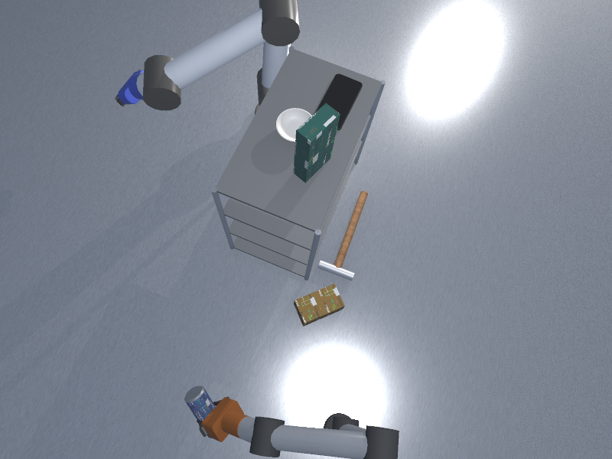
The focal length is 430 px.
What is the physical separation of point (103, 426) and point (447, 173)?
1.287 m

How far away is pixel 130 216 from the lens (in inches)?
53.57

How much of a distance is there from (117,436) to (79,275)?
1.529ft

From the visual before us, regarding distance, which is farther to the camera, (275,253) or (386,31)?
(386,31)

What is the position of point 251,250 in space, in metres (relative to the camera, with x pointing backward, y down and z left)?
(-1.337, 0.065, 0.168)

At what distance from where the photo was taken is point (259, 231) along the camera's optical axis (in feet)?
3.995

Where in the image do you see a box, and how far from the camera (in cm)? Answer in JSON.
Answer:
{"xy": [318, 304], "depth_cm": 123.9}

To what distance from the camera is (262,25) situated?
1.078m

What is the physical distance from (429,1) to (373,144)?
2.393ft

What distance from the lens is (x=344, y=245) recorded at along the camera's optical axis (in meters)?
1.342

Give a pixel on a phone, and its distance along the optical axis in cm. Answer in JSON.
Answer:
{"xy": [341, 96], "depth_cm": 105.8}

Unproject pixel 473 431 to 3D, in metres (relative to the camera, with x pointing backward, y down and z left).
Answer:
(-1.202, 0.558, -0.465)

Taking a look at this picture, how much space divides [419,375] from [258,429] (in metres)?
0.530

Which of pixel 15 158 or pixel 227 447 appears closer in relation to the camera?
pixel 227 447

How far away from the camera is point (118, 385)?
1.188 m

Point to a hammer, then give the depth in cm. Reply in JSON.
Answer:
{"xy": [346, 242], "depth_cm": 134.6}

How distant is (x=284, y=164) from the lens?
0.994 meters

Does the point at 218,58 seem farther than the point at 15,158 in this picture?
No

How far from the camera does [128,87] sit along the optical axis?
1222 millimetres

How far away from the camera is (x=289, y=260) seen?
52.48 inches
